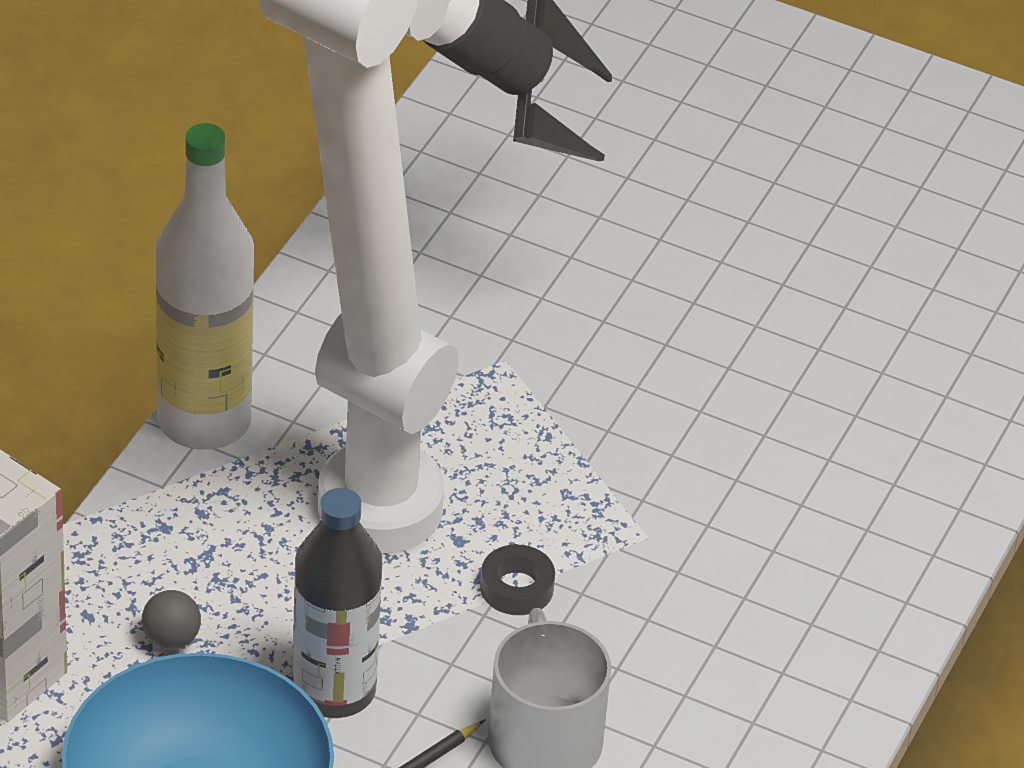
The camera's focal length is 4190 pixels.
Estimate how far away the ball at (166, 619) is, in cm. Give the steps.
Physical size: about 4.5 cm
Edge pixels: (141, 619), (200, 619)
Apparent size = 200 - 141 = 59 px
Distance from the camera = focal length * physical size / apparent size = 4190 * 4.5 / 59 = 319.6 cm
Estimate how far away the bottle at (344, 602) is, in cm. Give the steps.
Physical size: about 6.3 cm
Edge pixels: (294, 601), (380, 604)
Apparent size = sqrt((380 - 294)^2 + (604 - 601)^2) = 86 px
Distance from the camera = focal length * physical size / apparent size = 4190 * 6.3 / 86 = 306.9 cm
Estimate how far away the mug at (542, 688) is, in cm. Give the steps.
Physical size: about 8.6 cm
Edge pixels: (492, 685), (608, 694)
Apparent size = sqrt((608 - 492)^2 + (694 - 685)^2) = 116 px
Distance from the camera = focal length * physical size / apparent size = 4190 * 8.6 / 116 = 310.6 cm
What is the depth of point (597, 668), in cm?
312.5
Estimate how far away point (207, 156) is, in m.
3.15
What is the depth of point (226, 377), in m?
3.29
